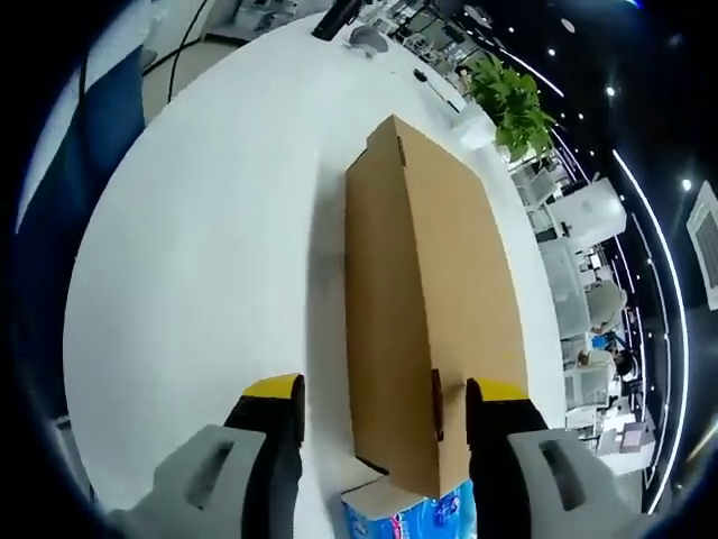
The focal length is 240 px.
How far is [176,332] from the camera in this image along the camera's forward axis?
11.6cm

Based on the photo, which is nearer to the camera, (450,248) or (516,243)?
(450,248)

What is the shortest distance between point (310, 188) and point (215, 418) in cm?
22.1

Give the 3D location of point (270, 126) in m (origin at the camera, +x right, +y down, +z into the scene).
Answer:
(-0.119, -0.174, 0.219)

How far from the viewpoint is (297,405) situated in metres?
0.08

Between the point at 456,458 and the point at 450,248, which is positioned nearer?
the point at 456,458

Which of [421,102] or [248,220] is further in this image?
[421,102]

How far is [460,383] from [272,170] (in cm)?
23.9

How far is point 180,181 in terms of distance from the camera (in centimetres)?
14.1

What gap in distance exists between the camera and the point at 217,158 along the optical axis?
16.8 cm

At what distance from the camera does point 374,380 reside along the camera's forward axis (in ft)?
0.49

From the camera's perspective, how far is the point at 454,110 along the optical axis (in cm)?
79.4

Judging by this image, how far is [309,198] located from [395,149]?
97 millimetres

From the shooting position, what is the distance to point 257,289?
0.16m

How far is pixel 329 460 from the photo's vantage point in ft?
0.47

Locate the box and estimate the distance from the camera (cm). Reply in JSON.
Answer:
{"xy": [421, 281], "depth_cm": 13.0}

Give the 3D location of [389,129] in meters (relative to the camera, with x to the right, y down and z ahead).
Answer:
(0.016, -0.135, 0.191)

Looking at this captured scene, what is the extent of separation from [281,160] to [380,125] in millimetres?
108
